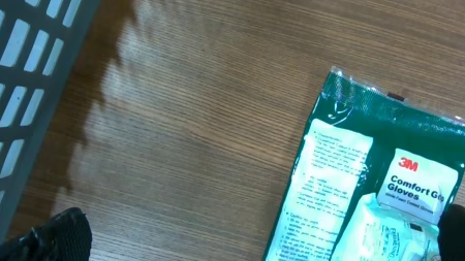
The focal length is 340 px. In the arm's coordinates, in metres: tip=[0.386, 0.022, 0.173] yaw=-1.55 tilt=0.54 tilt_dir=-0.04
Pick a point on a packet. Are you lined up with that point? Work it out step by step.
Packet: pixel (375, 141)
Going straight down, the gripper lands at: (255, 167)
Gap right in the image ≈ 0.097 m
Gap up in the image ≈ 0.022 m
Image right, in the arm's axes = (cos(yaw), sin(yaw)) = (cos(-1.55), sin(-1.55)) = (0.021, -1.000)
Image up, in the arm's axes = (-sin(yaw), cos(yaw)) = (1.000, 0.021)
Move = gap right · image right + gap up · image up = 0.097 · (0.021, -1.000) + 0.022 · (1.000, 0.021) = (0.024, -0.097) m
Goal = tip + move = (0.386, 0.022) + (0.024, -0.097) = (0.410, -0.075) m
Length of the move = √(0.024² + (-0.097)²) = 0.100 m
Lined up (within 0.02 m)? 0.100 ≥ 0.02, so no
